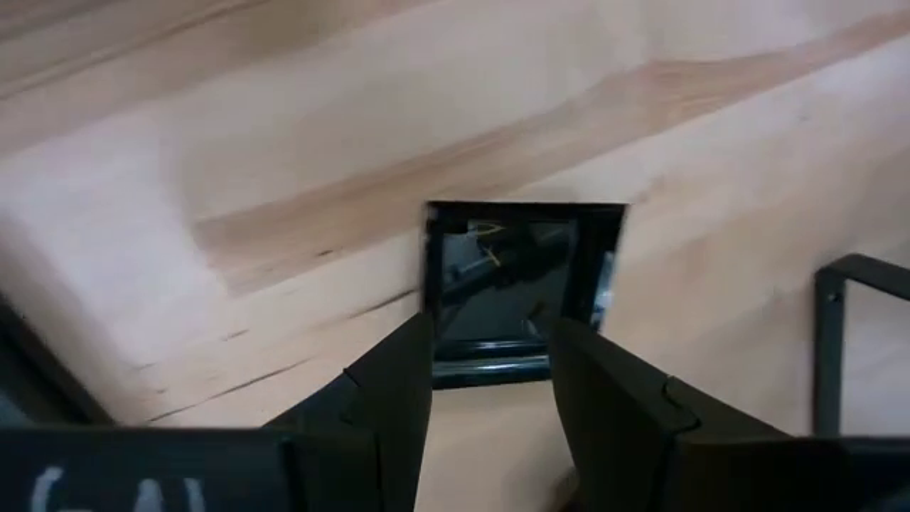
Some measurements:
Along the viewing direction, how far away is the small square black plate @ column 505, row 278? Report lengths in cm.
Approximately 15.5 cm.
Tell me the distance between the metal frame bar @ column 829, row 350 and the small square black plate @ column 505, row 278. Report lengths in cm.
I'd say 17.3 cm.
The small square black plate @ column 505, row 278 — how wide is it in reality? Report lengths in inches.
It measures about 2.6 in.
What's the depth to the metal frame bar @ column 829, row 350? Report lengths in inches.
About 8.4 in from the camera.
